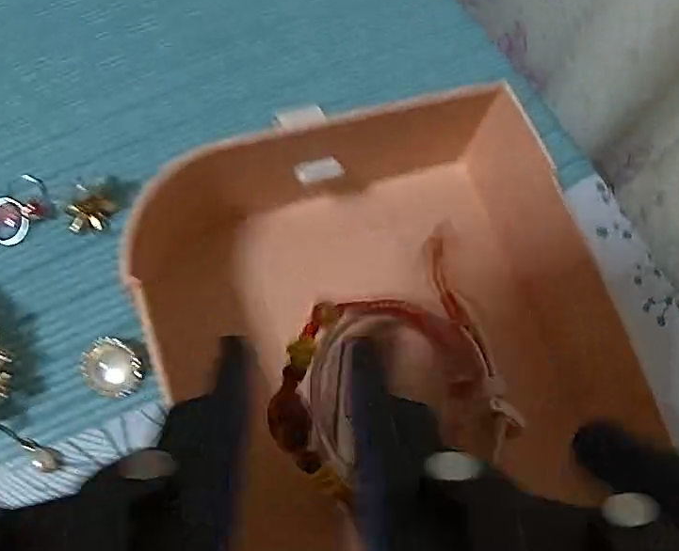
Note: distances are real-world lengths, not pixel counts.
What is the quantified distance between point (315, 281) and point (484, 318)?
0.061 metres

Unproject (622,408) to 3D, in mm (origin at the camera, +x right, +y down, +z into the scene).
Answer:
(89, 44, 165)

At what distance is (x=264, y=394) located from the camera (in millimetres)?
180

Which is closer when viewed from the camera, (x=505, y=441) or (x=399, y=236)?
(x=505, y=441)

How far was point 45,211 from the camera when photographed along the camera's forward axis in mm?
191

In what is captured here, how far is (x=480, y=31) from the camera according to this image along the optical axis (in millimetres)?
257

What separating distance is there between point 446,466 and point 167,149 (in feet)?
0.550

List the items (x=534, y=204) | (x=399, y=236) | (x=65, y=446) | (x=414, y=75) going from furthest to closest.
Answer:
(x=414, y=75), (x=399, y=236), (x=534, y=204), (x=65, y=446)

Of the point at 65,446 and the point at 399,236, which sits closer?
the point at 65,446

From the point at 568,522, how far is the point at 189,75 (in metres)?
0.212

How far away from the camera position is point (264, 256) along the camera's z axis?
19.5 cm

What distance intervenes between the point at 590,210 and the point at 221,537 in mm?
207

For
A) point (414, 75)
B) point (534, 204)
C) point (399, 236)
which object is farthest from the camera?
point (414, 75)

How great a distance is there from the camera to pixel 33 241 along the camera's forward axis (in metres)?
0.187

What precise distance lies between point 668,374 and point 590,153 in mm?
165

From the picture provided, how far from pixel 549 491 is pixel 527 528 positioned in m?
0.120

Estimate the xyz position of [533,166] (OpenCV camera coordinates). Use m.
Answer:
(0.064, -0.034, 0.179)

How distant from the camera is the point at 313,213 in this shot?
0.203 meters

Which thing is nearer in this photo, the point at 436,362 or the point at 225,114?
the point at 436,362

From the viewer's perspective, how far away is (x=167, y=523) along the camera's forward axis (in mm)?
73

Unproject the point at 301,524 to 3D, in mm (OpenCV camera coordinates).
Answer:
(-10, 76, 164)

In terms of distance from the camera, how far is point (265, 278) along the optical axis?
193 mm

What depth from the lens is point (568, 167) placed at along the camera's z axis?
233 millimetres
